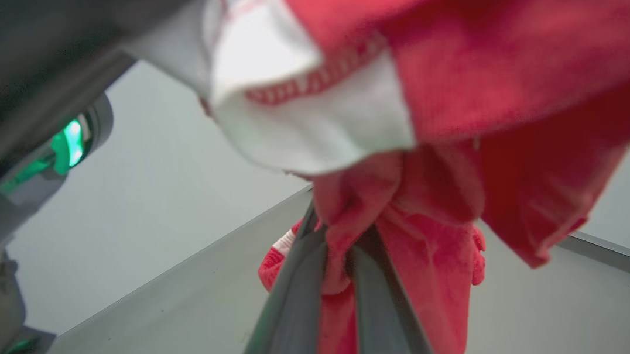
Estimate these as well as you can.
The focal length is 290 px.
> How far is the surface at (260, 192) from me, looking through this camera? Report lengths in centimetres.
Roughly 86.9 centimetres.
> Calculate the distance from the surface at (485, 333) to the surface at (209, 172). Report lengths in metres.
Roughly 0.713 metres.
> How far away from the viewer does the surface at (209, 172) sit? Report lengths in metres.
Roughly 0.739 metres.
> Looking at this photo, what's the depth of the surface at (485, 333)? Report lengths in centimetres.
Roughly 56.0 centimetres.
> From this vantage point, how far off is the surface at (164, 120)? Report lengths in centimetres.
Roughly 62.6 centimetres.
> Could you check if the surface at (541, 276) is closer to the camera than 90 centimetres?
Yes.
